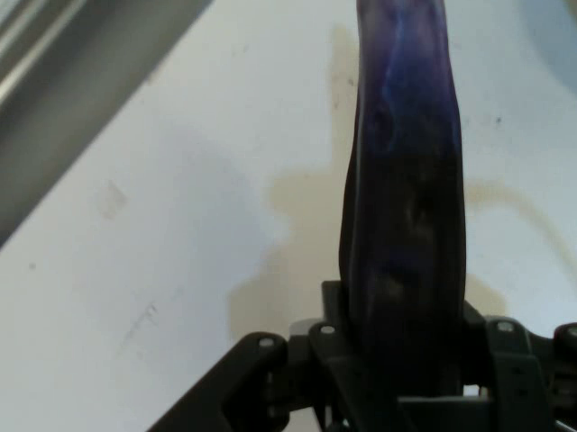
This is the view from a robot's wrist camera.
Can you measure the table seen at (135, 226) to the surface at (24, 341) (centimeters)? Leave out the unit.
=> 10.6
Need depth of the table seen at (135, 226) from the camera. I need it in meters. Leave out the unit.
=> 0.340
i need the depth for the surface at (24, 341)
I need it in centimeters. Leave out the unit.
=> 35.3
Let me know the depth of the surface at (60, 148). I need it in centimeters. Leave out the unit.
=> 35.9
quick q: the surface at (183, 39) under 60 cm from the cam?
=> yes
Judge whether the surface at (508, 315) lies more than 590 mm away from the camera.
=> no
